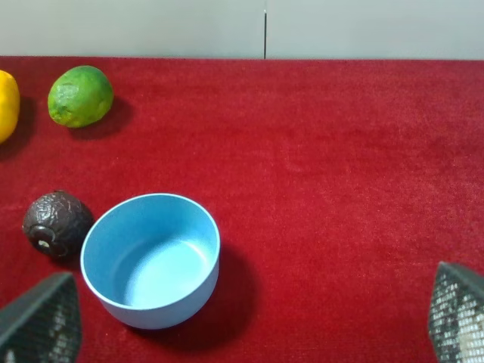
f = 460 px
Operator: Using top-left origin pixel coordinates, which of the dark purple rough-skinned fruit seen at column 57, row 221 or the green fruit seen at column 81, row 96 has the maximum vertical coordinate?
Robot: the dark purple rough-skinned fruit
Operator: Scanning this photo from top to bottom, which do you reach first, the green fruit seen at column 81, row 96 or the dark purple rough-skinned fruit seen at column 57, row 221?
Robot: the green fruit
Operator: If the bowl seen at column 150, row 253 gets towed away from the middle of the image, which side goes first, right or left?
Robot: left
